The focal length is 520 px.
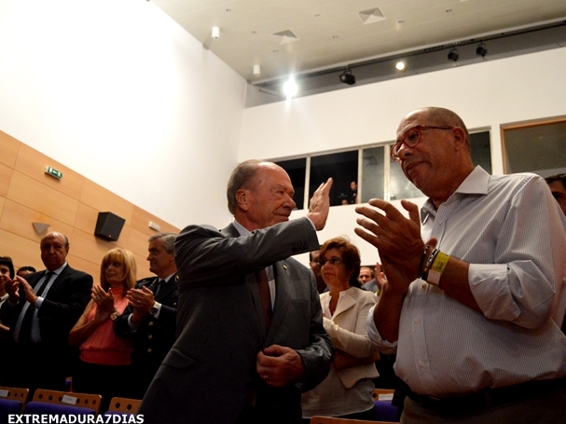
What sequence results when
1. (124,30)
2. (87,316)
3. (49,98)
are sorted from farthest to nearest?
(124,30)
(49,98)
(87,316)

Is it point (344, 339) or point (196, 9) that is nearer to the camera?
point (344, 339)

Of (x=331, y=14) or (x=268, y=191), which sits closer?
(x=268, y=191)

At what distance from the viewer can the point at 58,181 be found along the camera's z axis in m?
6.33

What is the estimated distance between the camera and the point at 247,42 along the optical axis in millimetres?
9521

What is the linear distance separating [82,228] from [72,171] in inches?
28.3

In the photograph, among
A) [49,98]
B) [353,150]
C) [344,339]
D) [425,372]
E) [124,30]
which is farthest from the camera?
[353,150]

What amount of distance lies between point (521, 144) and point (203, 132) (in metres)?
5.25

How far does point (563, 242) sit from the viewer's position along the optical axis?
135 cm

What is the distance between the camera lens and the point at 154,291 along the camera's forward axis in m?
3.47

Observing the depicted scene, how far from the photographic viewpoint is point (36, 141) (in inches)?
242

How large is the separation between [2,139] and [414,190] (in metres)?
5.76

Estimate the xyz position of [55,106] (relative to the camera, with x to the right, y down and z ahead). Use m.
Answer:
(-2.76, -1.28, 6.38)

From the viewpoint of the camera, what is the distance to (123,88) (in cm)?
744

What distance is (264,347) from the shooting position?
5.48ft

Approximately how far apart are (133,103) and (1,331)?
4.53 m

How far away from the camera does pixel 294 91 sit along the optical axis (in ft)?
33.9

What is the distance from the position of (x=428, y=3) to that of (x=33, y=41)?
18.9 ft

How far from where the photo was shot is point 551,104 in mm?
7577

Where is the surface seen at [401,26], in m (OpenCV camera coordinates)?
(2.04, -3.19, 8.82)

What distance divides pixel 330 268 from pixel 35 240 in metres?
4.29

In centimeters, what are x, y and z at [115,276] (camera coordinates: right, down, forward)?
(-116, 44, 361)

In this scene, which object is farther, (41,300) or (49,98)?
(49,98)
